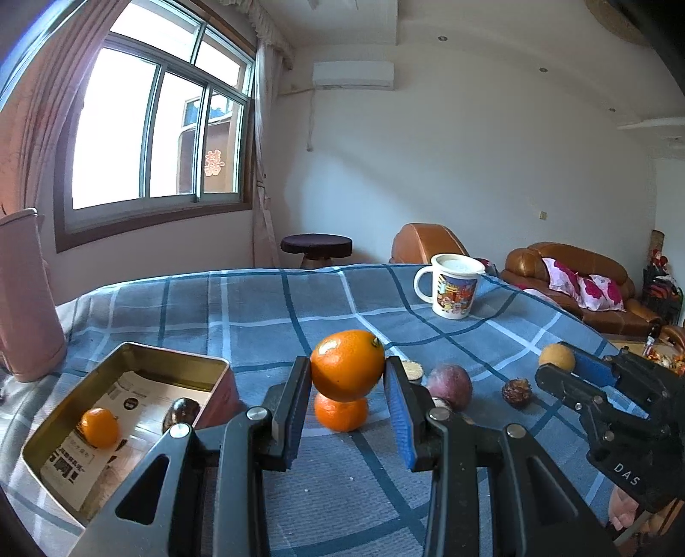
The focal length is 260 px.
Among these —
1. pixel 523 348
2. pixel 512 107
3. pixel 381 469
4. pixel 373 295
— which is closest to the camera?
pixel 381 469

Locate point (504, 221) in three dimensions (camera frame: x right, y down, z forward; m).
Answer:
(1.638, -0.758, 2.282)

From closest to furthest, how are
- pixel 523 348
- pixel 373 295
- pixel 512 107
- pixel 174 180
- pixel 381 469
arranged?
pixel 381 469, pixel 523 348, pixel 373 295, pixel 174 180, pixel 512 107

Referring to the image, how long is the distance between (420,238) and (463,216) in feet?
4.195

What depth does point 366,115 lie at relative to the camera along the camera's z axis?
214.9 cm

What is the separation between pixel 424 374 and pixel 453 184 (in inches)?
97.84

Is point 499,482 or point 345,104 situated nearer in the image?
point 499,482

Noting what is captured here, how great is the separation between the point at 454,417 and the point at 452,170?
2.678 m

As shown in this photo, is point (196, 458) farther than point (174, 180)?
No

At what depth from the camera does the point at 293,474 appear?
0.162 m

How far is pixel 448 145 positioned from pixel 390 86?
2.693 ft

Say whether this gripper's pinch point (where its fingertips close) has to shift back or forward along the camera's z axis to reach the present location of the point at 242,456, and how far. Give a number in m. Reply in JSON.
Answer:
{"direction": "back", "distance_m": 0.072}

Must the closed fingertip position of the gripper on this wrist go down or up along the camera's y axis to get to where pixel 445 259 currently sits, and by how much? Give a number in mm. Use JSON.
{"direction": "up", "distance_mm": 102}

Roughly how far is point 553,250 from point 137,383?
3.049 metres

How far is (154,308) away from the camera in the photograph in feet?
1.104

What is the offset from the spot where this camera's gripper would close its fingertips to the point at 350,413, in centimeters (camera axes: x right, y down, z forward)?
(0.5, 6.2, 7.1)

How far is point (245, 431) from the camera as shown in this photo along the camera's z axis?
0.225 feet

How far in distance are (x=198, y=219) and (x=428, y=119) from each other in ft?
7.365

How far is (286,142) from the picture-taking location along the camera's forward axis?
2.336 m

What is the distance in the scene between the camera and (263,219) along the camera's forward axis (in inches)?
92.87

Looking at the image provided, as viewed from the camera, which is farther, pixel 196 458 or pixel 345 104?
pixel 345 104

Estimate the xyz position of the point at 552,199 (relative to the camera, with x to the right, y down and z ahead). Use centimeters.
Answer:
(226.8, -105.5, 207.7)

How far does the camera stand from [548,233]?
87.18 inches

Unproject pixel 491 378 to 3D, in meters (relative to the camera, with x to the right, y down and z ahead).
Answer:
(0.183, 0.105, 0.282)

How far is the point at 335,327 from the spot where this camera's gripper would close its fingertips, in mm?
264

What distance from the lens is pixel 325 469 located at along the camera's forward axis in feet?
0.557

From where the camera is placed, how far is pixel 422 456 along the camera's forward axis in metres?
0.065
